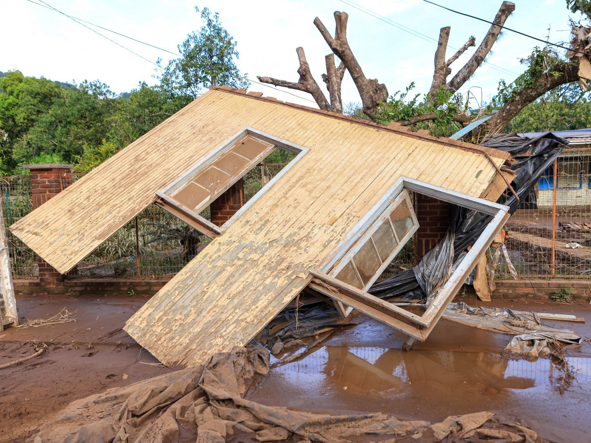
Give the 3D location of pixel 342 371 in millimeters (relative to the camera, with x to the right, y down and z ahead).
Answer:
(535, 1695, 4538)

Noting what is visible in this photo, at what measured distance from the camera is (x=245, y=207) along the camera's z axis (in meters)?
5.80

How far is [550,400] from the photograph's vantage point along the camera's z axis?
379cm

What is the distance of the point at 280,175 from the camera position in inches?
243

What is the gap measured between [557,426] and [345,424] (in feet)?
5.87

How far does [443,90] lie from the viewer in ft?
34.2

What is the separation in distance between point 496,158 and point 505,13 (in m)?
7.29

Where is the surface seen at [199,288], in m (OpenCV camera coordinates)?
(-1.17, 0.82, 4.85)

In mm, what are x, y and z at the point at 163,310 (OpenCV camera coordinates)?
(-1571, 1058, 4747)

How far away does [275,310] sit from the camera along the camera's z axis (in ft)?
14.1

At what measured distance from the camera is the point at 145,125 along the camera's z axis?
54.1 feet

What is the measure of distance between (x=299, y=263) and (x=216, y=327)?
1189 mm

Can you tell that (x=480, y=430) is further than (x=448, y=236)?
No

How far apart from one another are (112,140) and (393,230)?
18.5 m

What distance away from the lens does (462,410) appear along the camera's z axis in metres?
3.64

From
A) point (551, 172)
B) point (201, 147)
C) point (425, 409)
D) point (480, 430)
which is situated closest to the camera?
point (480, 430)

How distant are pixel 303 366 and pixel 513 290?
4.55 m

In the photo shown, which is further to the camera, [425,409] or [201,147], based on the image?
[201,147]

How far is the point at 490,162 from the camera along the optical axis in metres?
5.55

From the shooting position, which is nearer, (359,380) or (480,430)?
(480,430)

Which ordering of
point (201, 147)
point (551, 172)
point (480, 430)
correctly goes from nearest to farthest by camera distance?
point (480, 430), point (201, 147), point (551, 172)

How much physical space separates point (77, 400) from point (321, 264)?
9.27ft

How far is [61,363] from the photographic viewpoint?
15.9 ft
